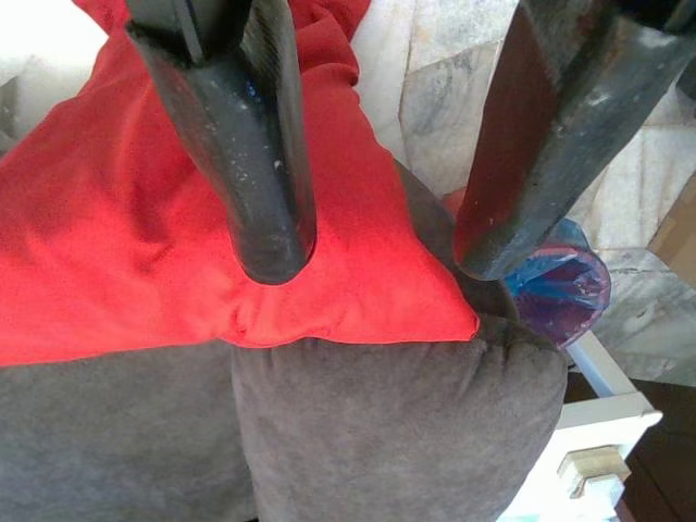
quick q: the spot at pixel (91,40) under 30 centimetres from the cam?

No.

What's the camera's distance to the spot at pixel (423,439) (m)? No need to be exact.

The camera is 0.30 metres from the spot at pixel (423,439).

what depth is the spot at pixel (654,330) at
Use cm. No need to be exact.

It's roughly 120 centimetres from the lens.

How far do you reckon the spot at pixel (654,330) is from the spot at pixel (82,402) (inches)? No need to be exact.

~54 inches

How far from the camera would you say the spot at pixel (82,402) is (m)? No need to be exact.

Somewhere near 0.41 metres.

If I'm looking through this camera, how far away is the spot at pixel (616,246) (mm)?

The spot at pixel (616,246) sits about 970 millimetres away.

